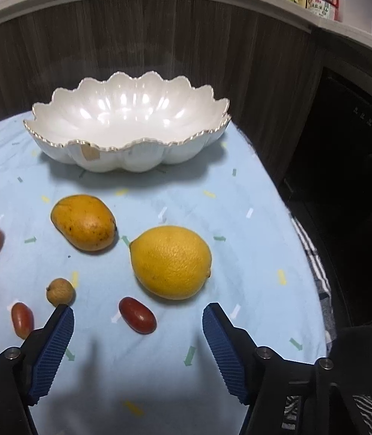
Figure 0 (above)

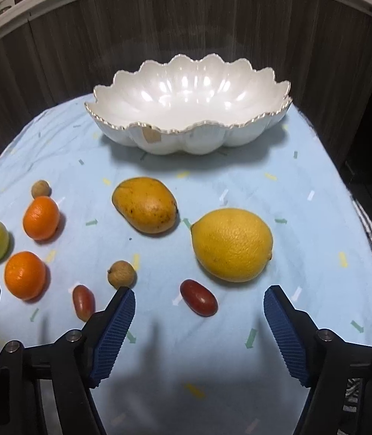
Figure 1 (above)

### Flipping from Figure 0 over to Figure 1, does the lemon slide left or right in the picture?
Right.

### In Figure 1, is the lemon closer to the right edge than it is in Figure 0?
Yes.

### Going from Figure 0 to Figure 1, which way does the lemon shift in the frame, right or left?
Right.

